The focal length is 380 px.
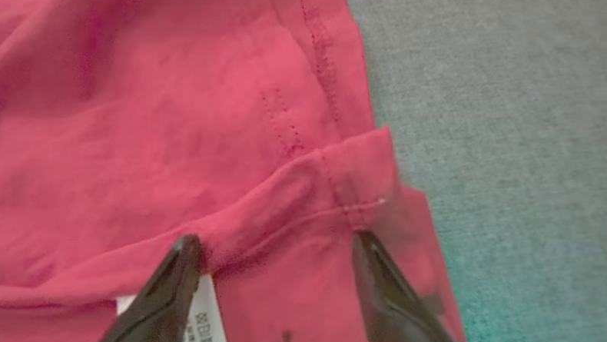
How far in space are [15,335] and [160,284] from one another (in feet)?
0.17

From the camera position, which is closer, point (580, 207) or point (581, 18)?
point (580, 207)

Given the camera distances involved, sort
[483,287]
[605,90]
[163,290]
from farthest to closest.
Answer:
[605,90] → [483,287] → [163,290]

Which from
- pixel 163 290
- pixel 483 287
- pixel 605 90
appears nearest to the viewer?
pixel 163 290

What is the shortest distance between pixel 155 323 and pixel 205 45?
100 mm

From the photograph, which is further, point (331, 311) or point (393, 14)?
point (393, 14)

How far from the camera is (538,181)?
11.7cm

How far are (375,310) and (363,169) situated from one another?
0.04m

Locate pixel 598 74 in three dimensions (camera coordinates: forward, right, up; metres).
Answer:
(0.137, 0.099, 0.032)

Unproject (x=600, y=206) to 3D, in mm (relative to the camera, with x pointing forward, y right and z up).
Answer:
(114, 85, -10)

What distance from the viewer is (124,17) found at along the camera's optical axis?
0.14m

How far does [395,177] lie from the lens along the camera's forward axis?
104 mm

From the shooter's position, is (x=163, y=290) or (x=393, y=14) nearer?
(x=163, y=290)

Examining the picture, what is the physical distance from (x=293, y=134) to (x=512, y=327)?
0.08 metres

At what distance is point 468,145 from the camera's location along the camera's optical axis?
123 mm

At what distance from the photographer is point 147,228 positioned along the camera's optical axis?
0.351 ft

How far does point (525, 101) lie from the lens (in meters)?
0.13

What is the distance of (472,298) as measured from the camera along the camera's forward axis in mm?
102

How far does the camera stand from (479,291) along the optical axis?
0.10 m

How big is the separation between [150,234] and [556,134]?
128mm

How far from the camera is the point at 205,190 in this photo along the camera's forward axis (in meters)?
0.11

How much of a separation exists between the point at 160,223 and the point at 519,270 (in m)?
0.10

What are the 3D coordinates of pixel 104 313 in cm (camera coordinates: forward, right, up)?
(9.7, -5.5, -3.9)
